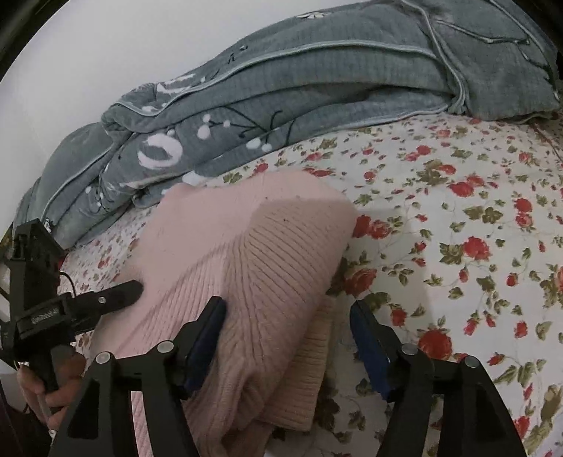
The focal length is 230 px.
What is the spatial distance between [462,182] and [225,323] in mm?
203

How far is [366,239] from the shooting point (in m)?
0.149

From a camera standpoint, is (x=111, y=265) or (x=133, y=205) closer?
(x=111, y=265)

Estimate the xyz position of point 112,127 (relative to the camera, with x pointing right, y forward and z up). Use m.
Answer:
(-0.369, 0.366, 0.227)

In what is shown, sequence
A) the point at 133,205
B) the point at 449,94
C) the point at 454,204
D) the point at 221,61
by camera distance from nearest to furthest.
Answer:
the point at 454,204 < the point at 449,94 < the point at 221,61 < the point at 133,205

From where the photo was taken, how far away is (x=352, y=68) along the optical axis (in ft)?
0.724

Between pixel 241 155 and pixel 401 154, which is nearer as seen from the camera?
pixel 401 154

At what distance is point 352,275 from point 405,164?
0.434ft

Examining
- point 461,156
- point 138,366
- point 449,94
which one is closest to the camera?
point 138,366

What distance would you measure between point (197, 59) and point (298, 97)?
1.472 feet

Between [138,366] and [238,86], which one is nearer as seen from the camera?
[138,366]

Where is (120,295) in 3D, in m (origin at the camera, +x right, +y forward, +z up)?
(-0.129, 0.144, -0.050)

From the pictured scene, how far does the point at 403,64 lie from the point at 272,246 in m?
0.281

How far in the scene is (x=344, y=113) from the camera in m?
0.267

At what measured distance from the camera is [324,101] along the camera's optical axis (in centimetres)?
27.1

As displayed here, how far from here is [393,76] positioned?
0.218 meters

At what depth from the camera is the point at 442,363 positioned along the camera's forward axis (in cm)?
5.8

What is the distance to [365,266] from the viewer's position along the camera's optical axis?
13.5cm

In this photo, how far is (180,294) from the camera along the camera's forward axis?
0.128 meters

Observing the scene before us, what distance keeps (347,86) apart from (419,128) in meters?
0.108

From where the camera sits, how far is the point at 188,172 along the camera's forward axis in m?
0.349

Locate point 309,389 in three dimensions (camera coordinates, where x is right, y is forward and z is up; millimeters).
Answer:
(12, 86, -74)

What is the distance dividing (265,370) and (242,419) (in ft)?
0.090
